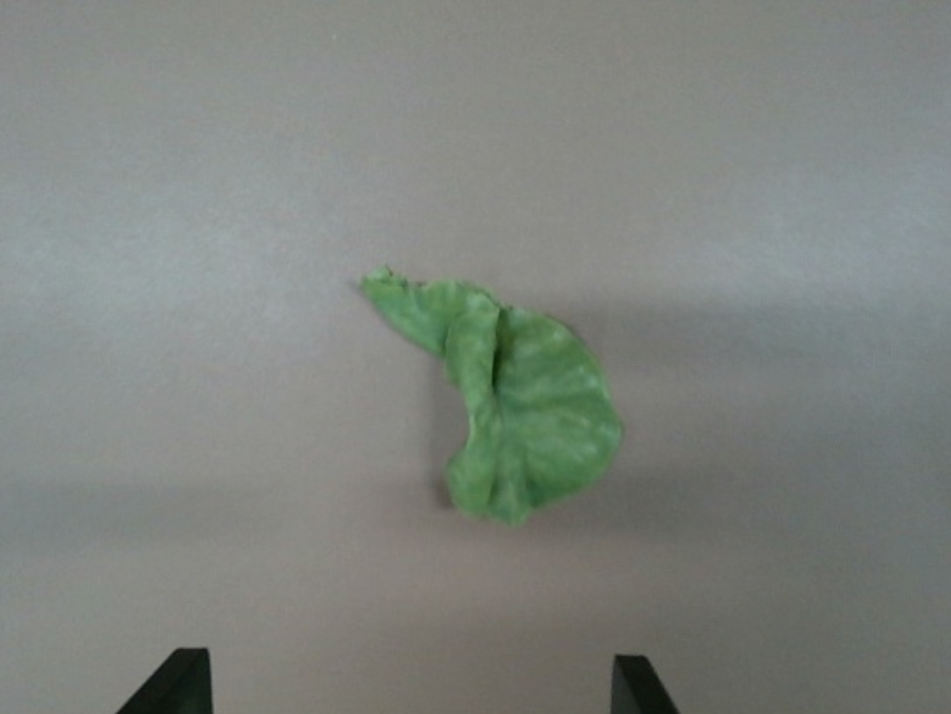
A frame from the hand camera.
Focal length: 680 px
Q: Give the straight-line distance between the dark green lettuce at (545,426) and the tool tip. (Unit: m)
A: ~0.198 m
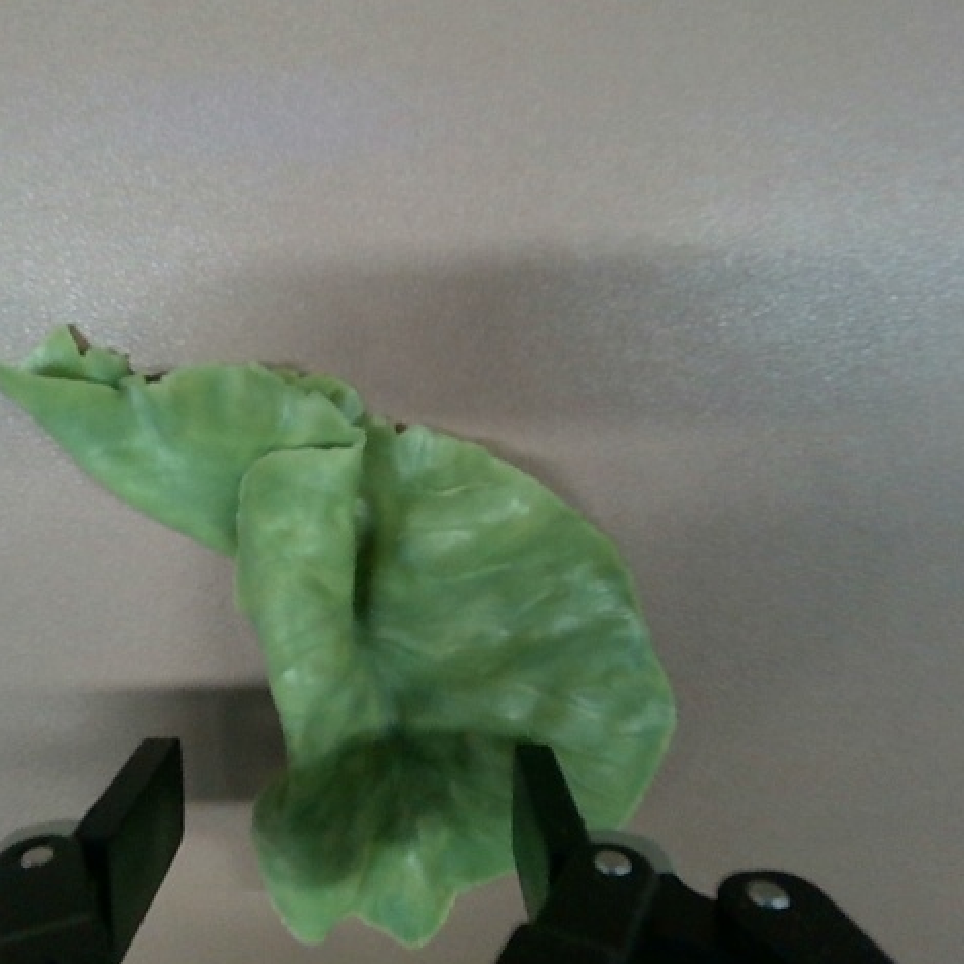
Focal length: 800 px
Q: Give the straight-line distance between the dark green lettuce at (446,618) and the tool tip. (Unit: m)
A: ~0.047 m
